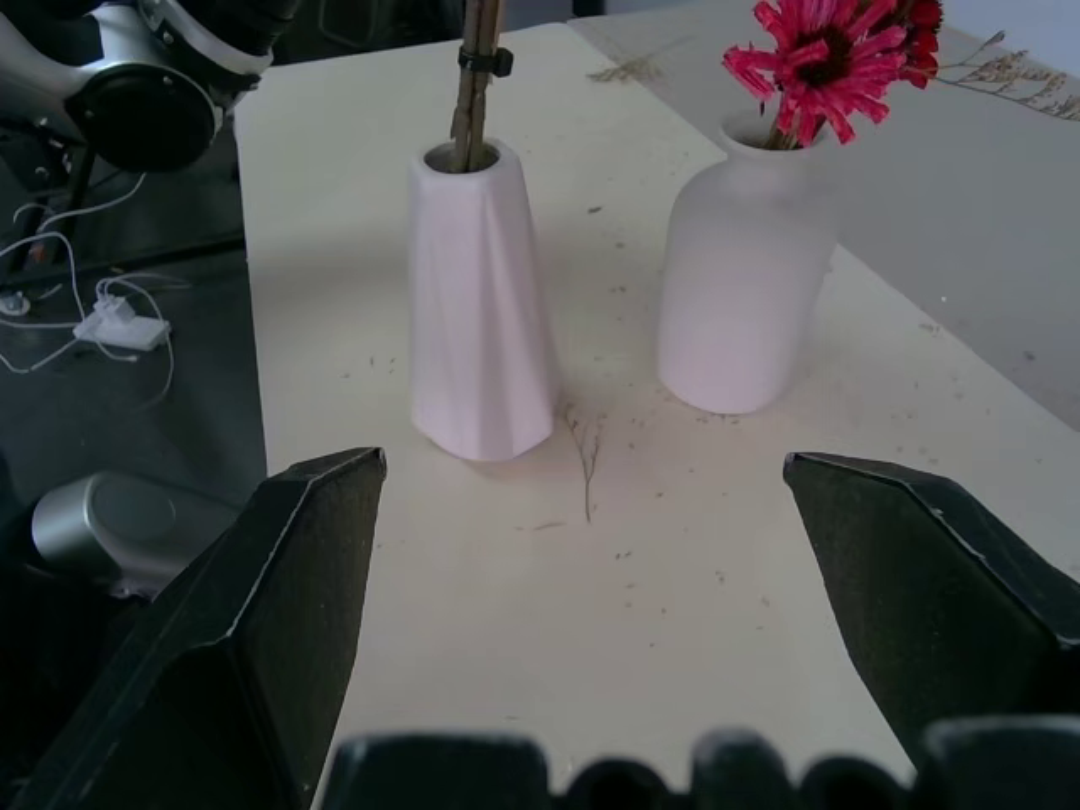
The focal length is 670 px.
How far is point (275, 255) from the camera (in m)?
0.474
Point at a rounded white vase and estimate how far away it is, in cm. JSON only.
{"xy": [751, 232], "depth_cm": 28.5}
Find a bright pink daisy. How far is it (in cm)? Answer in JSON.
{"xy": [834, 68], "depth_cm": 22.0}
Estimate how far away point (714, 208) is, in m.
0.292
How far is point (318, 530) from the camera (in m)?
0.075
